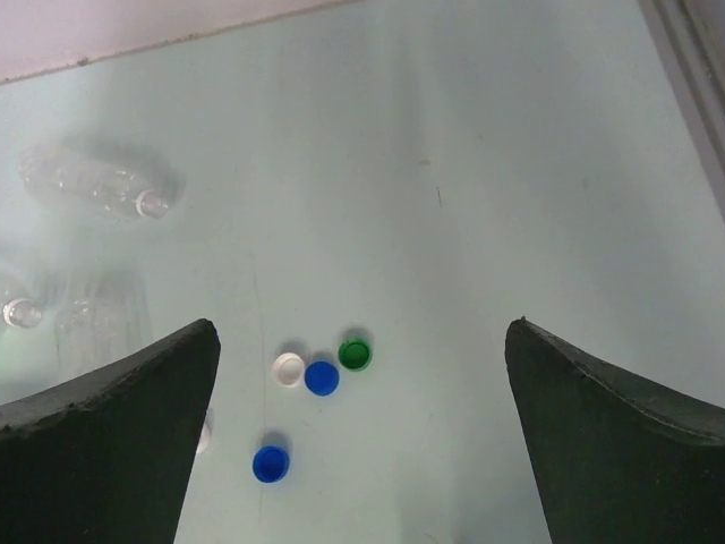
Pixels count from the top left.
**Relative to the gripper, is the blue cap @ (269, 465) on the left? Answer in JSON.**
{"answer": true}

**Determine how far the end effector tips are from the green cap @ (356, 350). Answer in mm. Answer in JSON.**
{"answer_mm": 306}

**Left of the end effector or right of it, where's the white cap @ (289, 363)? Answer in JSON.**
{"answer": "left"}

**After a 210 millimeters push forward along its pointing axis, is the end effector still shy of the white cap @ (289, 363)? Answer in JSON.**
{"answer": false}

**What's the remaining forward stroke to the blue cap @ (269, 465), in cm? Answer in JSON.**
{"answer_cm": 5.9}

